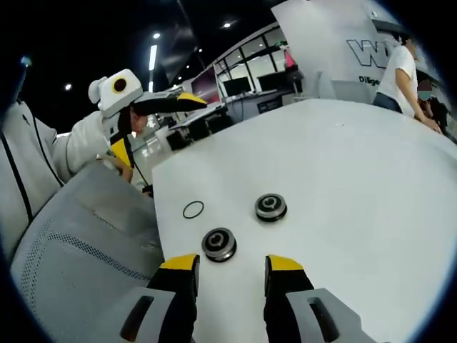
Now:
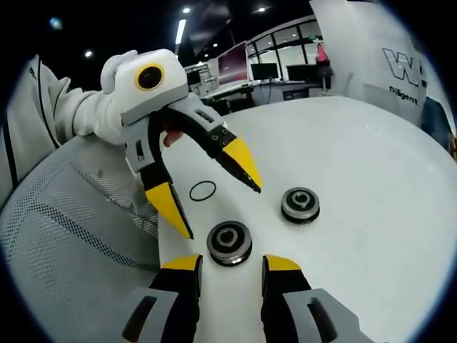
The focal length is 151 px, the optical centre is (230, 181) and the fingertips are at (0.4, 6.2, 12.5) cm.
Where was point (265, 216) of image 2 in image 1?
[244, 220]
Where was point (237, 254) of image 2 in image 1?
[225, 250]
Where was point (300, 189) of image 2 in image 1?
[268, 195]
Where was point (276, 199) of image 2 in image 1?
[251, 206]
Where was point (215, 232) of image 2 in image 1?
[207, 238]
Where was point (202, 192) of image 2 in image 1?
[193, 211]
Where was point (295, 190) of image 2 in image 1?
[265, 196]
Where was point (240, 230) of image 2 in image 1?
[225, 233]
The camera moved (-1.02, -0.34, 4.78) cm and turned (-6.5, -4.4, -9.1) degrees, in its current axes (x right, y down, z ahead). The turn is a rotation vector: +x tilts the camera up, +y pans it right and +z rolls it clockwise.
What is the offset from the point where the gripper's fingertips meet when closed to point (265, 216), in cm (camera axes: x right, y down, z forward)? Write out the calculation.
Same point in image 1: (244, 220)
Lens distortion: too large to triangulate
Depth ≈ 16.2 cm
Right of the camera ≈ 4.0 cm
Down from the camera ≈ 3.8 cm
Offset = (right, down, depth) - fingertips = (4.0, 3.8, 16.2) - (0.4, 6.2, 12.5) = (3.6, -2.4, 3.7) cm
Is that point where the fingertips would close? no
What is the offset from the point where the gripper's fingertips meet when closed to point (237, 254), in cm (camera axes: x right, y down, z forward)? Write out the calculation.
Same point in image 1: (225, 250)
Lens distortion: small
With the camera's turn undone = (225, 250) rotated by (6.5, 4.4, 9.1) degrees = (227, 230)
Parallax in y = 230 - 254 = -24 px
Pixels from centre = 230 - 181 = 49 px
Depth = (focal length × move down - pixels from centre × move ahead) / parallax = (151 × (-0.34) - 49 × 4.78) / (-24) = (-51.34 - 234.22) / (-24) = -285.56 / (-24) = 11.9 cm
Right of the camera ≈ 0.6 cm
Down from the camera ≈ 6.3 cm
Offset = (right, down, depth) - fingertips = (0.6, 6.3, 11.9) - (0.4, 6.2, 12.5) = (0.2, 0.1, -0.6) cm
Is that point where the fingertips would close? yes
